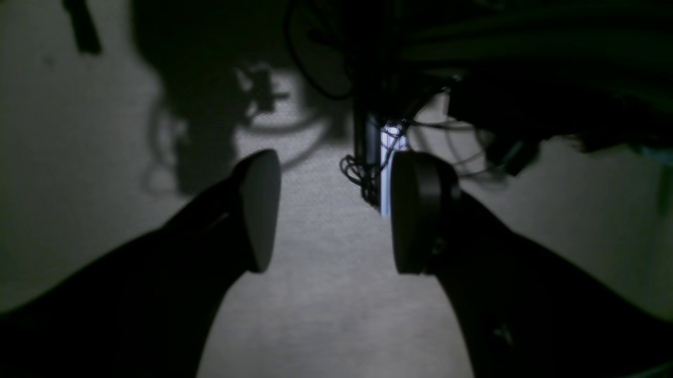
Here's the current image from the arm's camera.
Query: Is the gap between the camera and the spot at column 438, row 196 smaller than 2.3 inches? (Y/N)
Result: N.
